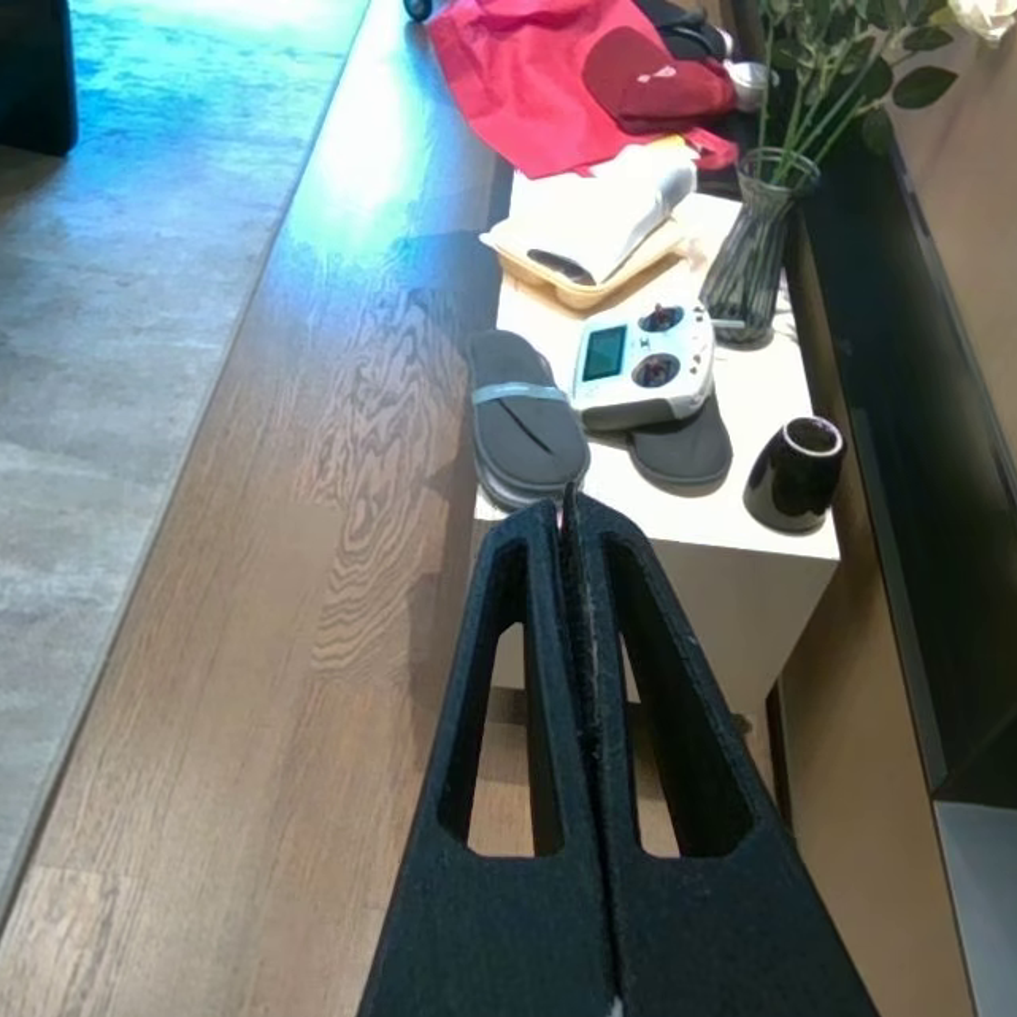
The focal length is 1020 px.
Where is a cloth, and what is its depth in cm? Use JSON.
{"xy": [662, 92], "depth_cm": 158.4}
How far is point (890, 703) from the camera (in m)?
1.019
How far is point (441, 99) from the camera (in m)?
2.503
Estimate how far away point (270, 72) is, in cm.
251.4
